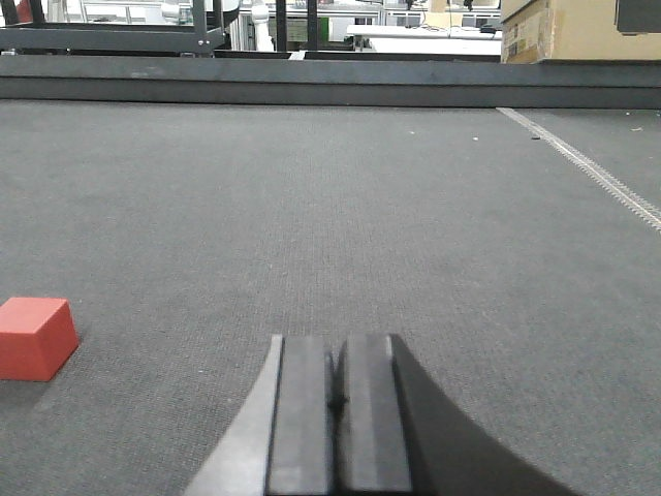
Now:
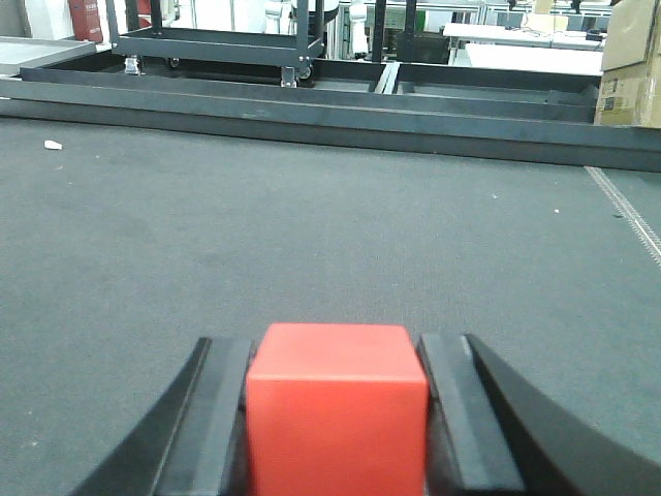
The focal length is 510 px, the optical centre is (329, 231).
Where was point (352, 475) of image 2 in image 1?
out of view
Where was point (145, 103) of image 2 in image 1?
[14, 69]
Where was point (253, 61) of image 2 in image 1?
[148, 47]
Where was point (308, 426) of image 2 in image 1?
out of view
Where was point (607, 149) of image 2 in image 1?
[516, 87]
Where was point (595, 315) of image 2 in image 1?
[529, 212]
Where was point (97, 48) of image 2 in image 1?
out of view
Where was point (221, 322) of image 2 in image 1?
[100, 252]
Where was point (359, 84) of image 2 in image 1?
hidden
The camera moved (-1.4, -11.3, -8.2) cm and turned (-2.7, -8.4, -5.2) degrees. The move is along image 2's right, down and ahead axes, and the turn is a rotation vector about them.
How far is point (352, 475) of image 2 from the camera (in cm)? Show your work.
Same point in image 1: out of view, so can't triangulate
Estimated depth ≈ 9.3 cm
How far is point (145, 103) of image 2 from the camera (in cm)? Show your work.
Same point in image 1: (14, 69)
Lens distortion: small
With the camera's turn undone = (14, 69) rotated by (2.7, 8.4, 5.2) degrees = (121, 32)
Disparity in y = 32 - 103 = -71 px
Pixels from centre = 32 - 231 = -199 px
Depth = (focal length × move down - pixels from centre × move ahead) / disparity = (510 × (-11.3) - (-199) × (-8.2)) / (-71) = (-5763 - 1631.8) / (-71) = -7394.8 / (-71) = 104.2 cm
